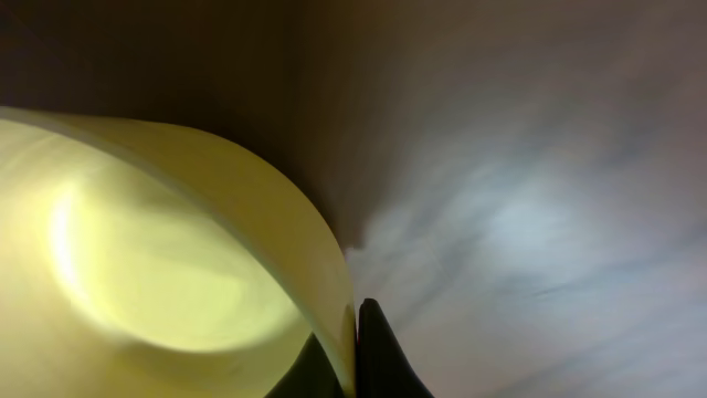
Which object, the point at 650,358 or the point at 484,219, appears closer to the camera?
the point at 484,219

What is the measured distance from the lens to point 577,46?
0.085 meters

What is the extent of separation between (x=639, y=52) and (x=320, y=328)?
9.7 cm

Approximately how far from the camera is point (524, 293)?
0.387ft

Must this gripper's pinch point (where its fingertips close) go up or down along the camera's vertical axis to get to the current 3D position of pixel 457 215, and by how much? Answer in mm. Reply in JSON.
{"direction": "up", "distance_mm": 30}

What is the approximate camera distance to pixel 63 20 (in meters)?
0.085

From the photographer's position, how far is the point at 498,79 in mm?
89

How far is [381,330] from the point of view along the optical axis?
0.253 feet

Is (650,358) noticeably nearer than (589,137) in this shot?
No

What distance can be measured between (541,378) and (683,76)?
4.35 inches

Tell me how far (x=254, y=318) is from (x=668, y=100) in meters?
0.138

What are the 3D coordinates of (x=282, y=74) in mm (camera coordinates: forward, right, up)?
(89, -17, 31)

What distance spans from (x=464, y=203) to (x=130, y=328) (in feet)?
0.412

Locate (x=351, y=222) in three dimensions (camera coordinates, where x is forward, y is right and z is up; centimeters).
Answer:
(10.7, 0.0, -0.8)

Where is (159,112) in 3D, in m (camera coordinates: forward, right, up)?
(0.094, -0.050, 0.022)

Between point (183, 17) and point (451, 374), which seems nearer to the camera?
point (183, 17)

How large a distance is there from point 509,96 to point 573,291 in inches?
2.78

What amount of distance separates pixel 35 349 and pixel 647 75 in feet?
0.632

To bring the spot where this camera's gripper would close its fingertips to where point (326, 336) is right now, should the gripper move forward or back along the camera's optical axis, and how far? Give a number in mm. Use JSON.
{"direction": "back", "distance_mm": 25}

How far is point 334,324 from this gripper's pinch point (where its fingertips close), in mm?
24

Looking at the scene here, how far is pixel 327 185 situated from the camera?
102 mm

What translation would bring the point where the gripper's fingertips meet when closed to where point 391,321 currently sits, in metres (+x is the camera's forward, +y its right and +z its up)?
(0.030, 0.015, -0.008)

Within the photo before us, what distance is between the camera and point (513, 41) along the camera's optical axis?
0.278 ft

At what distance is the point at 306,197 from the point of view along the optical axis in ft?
0.341

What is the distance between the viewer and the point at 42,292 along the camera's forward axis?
115 millimetres
